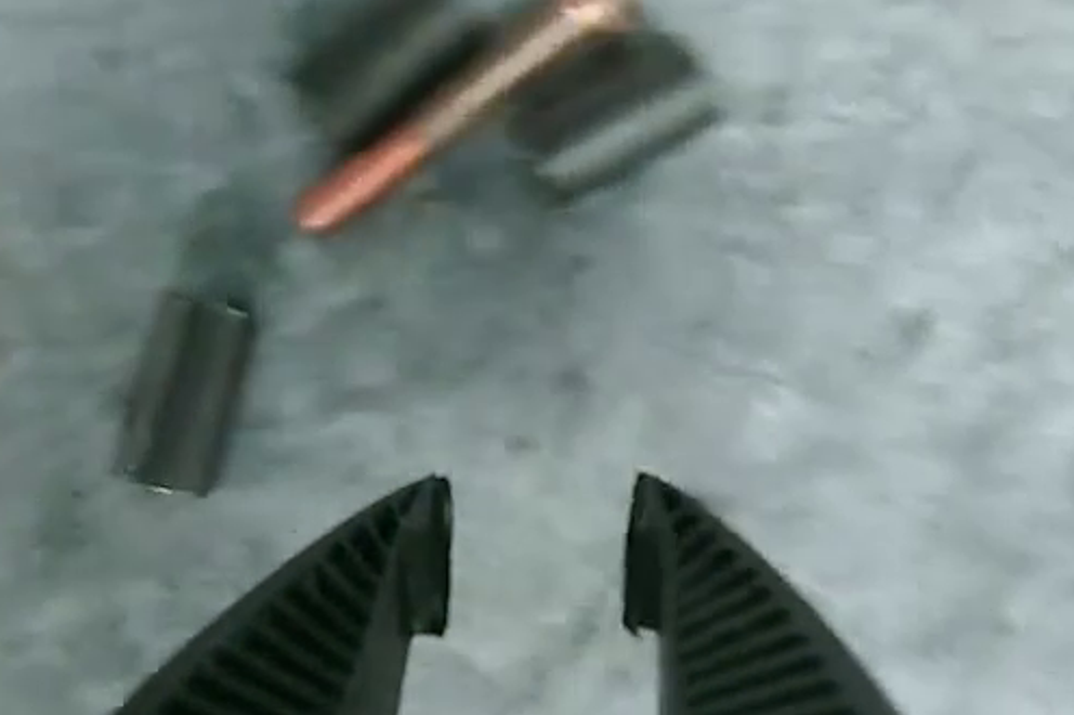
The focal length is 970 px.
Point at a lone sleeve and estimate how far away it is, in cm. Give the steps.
Pixel: (187, 388)
Endpoints: (160, 490), (211, 293)
Apparent size = √((211 - 160)² + (490 - 293)²) = 203 px
Real size ≈ 3.6 cm
Depth = focal length · real size / apparent size = 970 · 3.6 / 203 = 17.2 cm
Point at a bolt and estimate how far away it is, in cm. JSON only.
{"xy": [460, 87], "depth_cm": 17.7}
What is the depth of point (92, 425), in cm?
18.1
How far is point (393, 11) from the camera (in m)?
0.173
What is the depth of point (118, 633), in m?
0.177
